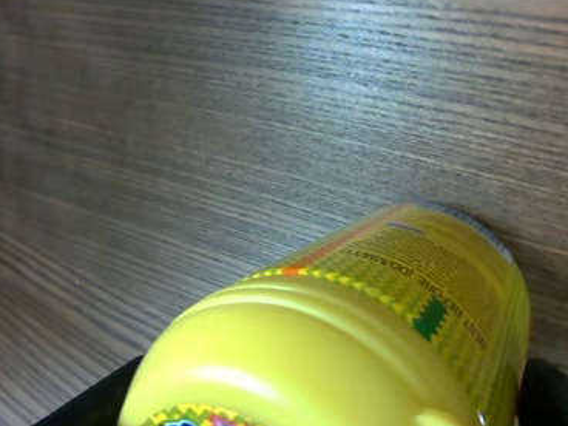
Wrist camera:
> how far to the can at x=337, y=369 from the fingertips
Right now, the can at x=337, y=369 is 0.036 m from the gripper tips.
